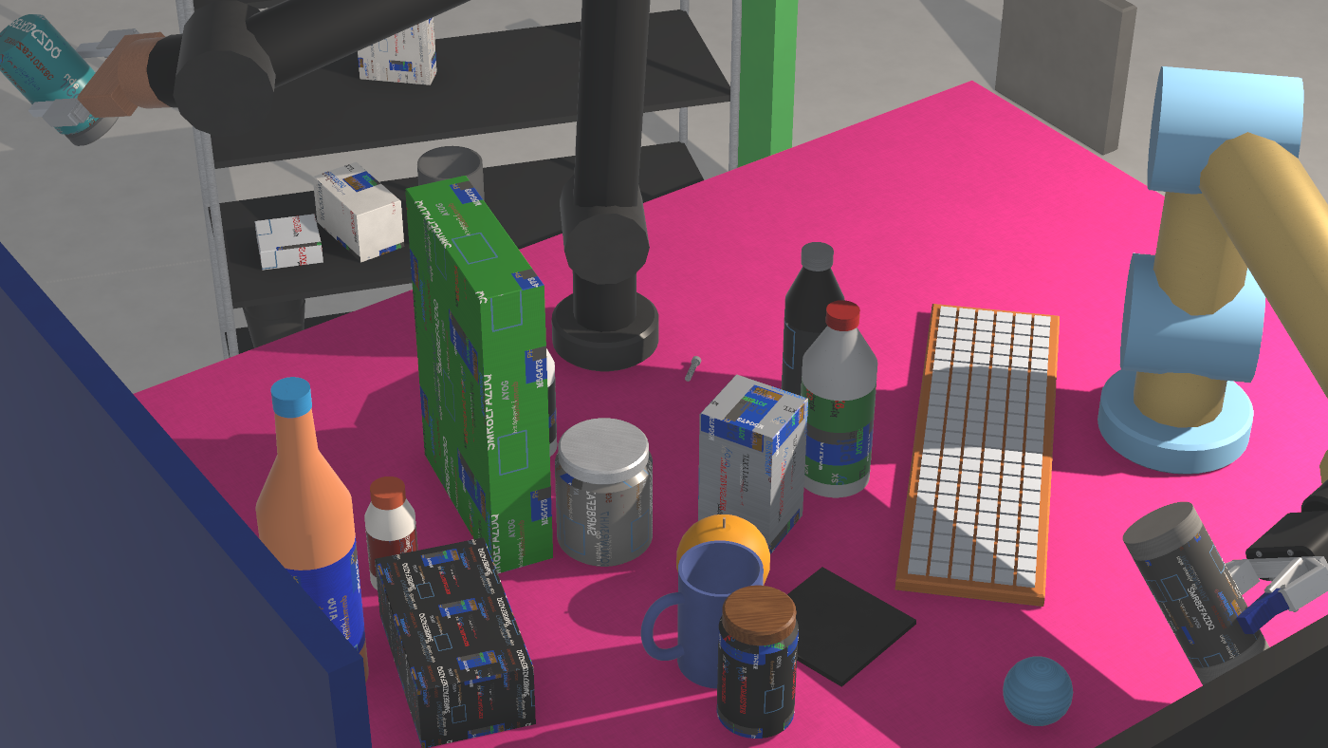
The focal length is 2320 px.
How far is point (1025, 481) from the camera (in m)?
2.138
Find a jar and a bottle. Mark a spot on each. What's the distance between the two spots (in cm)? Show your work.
Jar: pixel (48, 71), depth ≈ 207.7 cm
Bottle: pixel (1192, 589), depth ≈ 168.0 cm
Offset in the image plane ≈ 102.8 cm
Depth offset = 207.7 − 168.0 = 39.7 cm
Distance = √(offset in the image plane² + depth offset²) = √(102.8² + 39.7²) = 110.2 cm
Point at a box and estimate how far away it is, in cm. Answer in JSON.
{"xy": [482, 370], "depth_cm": 192.6}
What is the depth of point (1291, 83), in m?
1.988
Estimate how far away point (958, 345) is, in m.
2.310
